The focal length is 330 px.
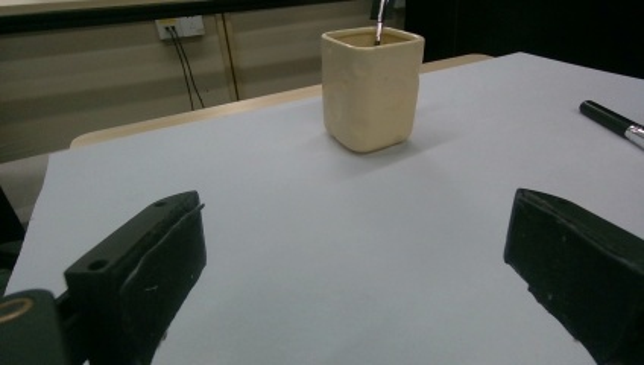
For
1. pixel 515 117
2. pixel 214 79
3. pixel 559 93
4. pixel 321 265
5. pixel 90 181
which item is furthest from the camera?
pixel 214 79

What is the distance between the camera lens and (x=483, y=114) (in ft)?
1.382

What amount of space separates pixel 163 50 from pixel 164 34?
0.207 feet

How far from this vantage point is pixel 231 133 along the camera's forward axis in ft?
1.309

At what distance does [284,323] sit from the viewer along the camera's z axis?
191mm

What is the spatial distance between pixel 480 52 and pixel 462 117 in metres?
1.120

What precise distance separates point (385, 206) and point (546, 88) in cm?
38.6

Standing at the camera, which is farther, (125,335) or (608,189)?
(608,189)

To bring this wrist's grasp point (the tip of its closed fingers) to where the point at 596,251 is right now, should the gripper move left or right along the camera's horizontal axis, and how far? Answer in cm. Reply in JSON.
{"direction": "right", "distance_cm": 4.4}

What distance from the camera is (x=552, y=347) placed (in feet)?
0.574

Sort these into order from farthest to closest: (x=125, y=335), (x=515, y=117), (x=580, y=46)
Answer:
(x=580, y=46) → (x=515, y=117) → (x=125, y=335)

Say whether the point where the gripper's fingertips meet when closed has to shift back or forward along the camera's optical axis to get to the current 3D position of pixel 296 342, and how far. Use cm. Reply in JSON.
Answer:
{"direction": "forward", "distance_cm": 6.8}

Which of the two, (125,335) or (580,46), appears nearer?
(125,335)

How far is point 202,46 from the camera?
1.337m

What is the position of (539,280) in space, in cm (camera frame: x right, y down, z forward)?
(5.3, 2.4, 8.0)

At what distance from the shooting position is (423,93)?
19.18 inches

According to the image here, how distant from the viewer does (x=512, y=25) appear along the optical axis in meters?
1.156

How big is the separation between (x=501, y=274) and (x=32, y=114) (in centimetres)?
150.9

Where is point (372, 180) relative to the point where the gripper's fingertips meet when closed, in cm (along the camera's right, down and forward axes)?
(3.7, -0.8, 19.6)

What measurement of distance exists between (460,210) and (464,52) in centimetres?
137.9

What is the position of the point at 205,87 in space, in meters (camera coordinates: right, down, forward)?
(-0.500, -0.409, 1.418)

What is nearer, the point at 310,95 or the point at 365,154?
the point at 365,154

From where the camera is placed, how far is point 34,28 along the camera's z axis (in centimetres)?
88.6

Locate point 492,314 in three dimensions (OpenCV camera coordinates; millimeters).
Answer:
(101, 78, 192)

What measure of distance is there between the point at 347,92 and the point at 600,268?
26.7 centimetres

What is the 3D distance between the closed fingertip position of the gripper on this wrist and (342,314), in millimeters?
110

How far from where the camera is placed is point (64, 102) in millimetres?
1185
